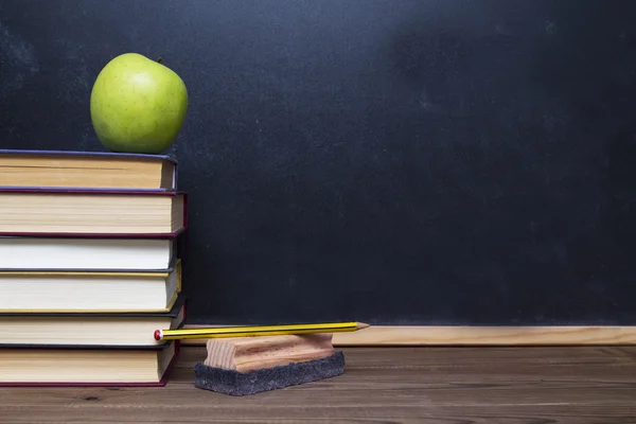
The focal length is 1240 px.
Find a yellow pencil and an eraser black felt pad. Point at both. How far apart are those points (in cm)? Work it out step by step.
Yellow pencil: pixel (257, 330), depth: about 98.3 cm
Eraser black felt pad: pixel (267, 375), depth: about 96.9 cm
Difference across the image: about 3.5 cm
Depth difference = 98.3 - 96.9 = 1.4 cm
Total distance = sqrt(difference across the image^2 + depth difference^2) = sqrt(3.5^2 + 1.4^2) = 3.8 cm
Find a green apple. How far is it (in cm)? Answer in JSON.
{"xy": [138, 105], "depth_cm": 98.1}
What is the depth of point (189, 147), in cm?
115.7
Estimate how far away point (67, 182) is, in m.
0.96
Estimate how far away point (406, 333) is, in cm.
116.6
